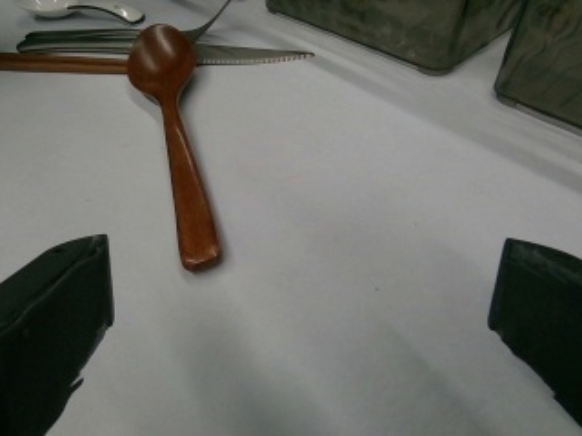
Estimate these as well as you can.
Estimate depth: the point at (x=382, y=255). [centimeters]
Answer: 14.4 cm
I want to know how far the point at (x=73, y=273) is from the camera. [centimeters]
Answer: 6.3 cm
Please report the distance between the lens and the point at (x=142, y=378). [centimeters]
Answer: 12.3 cm
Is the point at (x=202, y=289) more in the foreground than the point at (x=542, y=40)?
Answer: yes
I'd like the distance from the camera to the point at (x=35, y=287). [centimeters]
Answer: 5.6 cm
